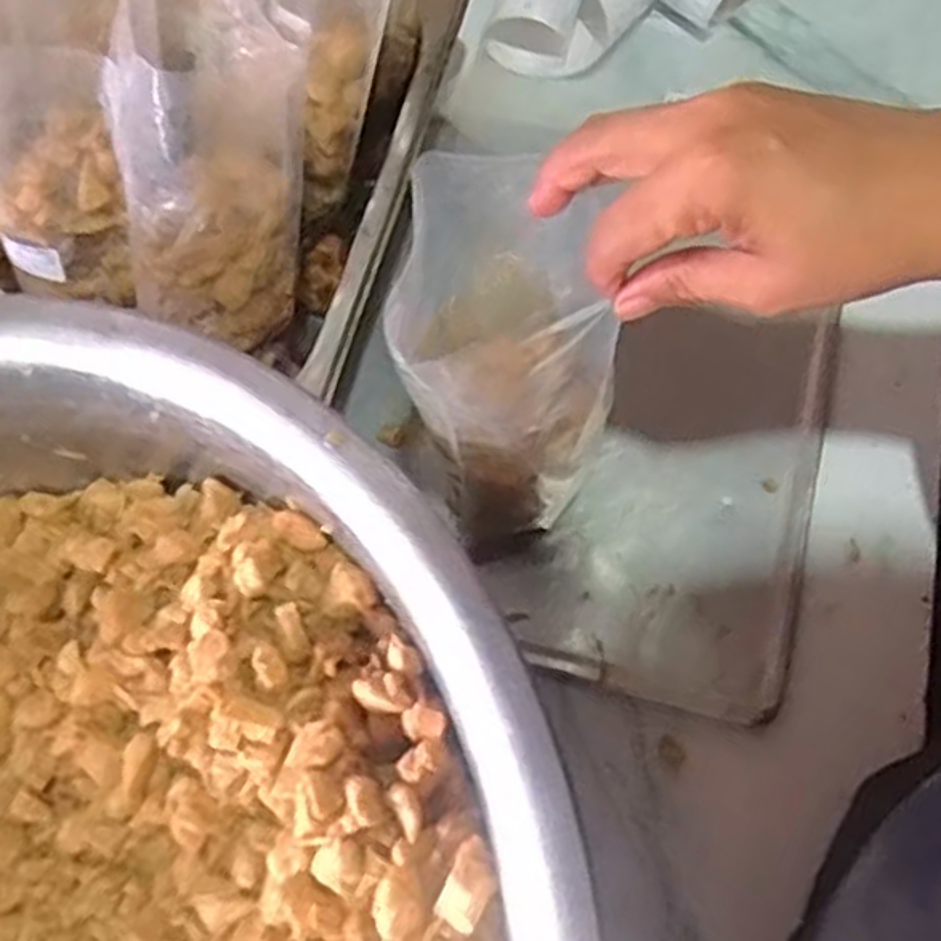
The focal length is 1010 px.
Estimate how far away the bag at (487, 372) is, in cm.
41.9
